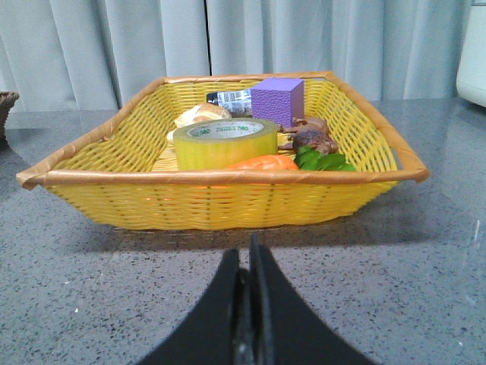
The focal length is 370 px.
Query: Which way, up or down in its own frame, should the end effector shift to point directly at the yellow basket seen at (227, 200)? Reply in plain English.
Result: For pointing at the yellow basket seen at (227, 200), the required vertical shift in the end effector's frame is down.
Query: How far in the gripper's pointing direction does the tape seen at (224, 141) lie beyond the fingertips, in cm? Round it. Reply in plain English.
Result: Ignoring sideways offset, the tape seen at (224, 141) is ahead of the fingertips along the tool axis by 24 cm.
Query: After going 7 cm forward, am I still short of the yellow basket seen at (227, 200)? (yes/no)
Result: yes
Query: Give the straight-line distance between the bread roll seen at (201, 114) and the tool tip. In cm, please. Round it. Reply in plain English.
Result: Straight-line range from the fingertips to the bread roll seen at (201, 114): 38 cm.
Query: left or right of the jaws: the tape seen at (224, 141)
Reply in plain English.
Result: From the hand's current position, the tape seen at (224, 141) is to the left.
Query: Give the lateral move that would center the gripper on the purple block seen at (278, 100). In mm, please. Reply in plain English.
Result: Seen from the wrist camera, the purple block seen at (278, 100) is offset from the fingertips by 45 mm right.
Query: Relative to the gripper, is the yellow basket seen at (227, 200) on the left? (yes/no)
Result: yes
